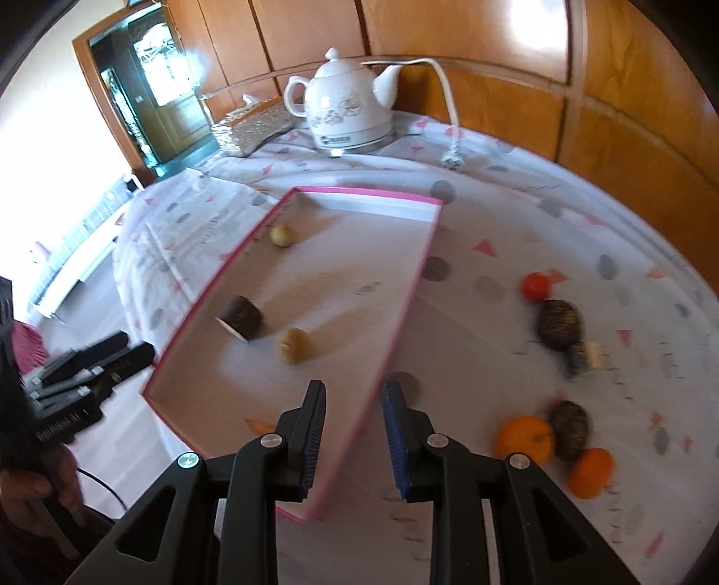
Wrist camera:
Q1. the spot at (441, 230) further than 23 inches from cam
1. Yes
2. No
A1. 2

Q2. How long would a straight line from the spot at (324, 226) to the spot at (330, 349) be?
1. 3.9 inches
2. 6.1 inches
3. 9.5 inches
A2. 2

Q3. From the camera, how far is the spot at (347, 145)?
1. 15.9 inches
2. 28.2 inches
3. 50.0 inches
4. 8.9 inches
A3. 1

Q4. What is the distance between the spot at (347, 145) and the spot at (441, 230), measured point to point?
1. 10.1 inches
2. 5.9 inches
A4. 1

